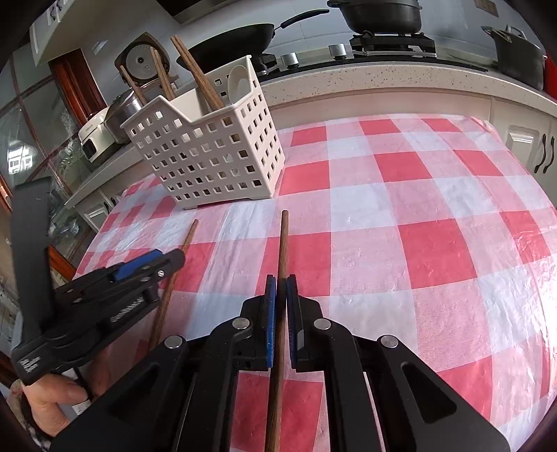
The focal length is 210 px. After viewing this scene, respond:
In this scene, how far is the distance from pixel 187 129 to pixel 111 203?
2.222 ft

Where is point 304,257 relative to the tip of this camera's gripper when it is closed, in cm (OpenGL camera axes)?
(1.8, 1.5, -3.9)

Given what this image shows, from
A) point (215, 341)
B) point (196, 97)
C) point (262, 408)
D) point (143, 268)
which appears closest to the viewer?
point (215, 341)

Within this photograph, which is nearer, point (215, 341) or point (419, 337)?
point (215, 341)

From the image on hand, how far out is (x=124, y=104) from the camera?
502 millimetres

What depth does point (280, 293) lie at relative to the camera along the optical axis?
0.120 m

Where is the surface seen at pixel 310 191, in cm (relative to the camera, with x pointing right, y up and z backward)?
(3.2, 4.0, -22.0)

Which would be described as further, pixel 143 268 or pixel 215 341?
pixel 143 268

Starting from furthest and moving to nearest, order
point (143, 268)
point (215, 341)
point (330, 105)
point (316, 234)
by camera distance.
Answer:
point (330, 105)
point (316, 234)
point (143, 268)
point (215, 341)

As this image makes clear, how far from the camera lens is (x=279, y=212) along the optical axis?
212 millimetres

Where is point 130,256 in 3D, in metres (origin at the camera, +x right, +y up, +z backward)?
(-0.217, -0.039, -0.255)

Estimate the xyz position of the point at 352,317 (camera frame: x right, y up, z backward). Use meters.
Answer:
(0.046, -0.056, -0.123)

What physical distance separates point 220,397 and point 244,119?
0.629ft

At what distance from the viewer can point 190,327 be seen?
153 millimetres

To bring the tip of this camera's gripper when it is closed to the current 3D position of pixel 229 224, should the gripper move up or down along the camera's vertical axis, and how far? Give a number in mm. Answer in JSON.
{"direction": "up", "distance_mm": 42}

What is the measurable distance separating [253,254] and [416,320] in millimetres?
139

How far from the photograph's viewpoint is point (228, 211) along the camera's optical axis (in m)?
0.241

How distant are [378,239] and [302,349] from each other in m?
0.117

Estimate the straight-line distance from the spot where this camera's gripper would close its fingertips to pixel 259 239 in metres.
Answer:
0.076

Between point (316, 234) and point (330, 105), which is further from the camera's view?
point (330, 105)

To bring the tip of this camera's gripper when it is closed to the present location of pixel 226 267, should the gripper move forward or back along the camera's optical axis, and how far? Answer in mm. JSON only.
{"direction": "forward", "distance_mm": 56}

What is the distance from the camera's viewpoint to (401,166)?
0.668 feet

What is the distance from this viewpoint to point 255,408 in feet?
0.323

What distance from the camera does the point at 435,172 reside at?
0.180 meters

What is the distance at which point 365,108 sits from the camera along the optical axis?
0.303 m

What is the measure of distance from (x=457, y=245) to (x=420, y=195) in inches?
2.51

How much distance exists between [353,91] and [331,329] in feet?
1.145
